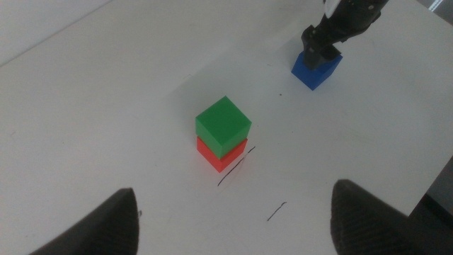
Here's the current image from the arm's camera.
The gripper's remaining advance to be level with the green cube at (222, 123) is 10 in.
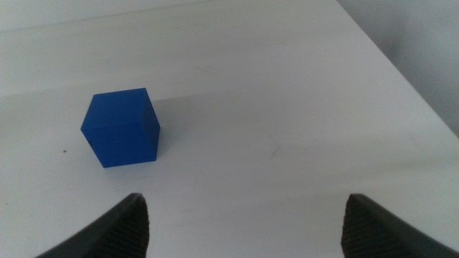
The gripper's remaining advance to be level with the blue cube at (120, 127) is 6 in.
